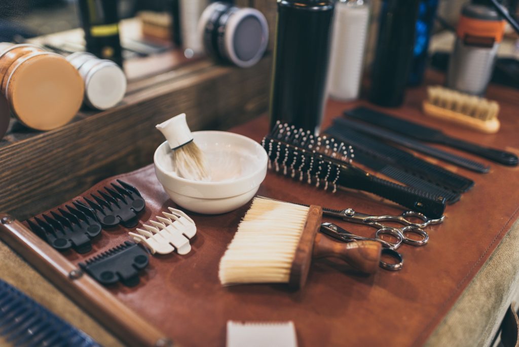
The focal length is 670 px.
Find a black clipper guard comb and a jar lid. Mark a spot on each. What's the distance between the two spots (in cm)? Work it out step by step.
Black clipper guard comb: pixel (68, 228), depth ≈ 62.9 cm
Jar lid: pixel (44, 90), depth ≈ 67.8 cm
Offset across the image ≈ 14.0 cm
Depth offset = 67.8 - 62.9 = 4.9 cm
Total distance = sqrt(offset across the image^2 + depth offset^2) = sqrt(14.0^2 + 4.9^2) = 14.8 cm
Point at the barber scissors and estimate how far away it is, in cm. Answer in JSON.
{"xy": [389, 229], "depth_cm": 66.2}
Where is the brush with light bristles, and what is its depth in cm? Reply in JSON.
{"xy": [287, 245], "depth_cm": 59.0}
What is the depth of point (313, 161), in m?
0.715
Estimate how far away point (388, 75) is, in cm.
93.0
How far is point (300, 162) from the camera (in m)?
0.725
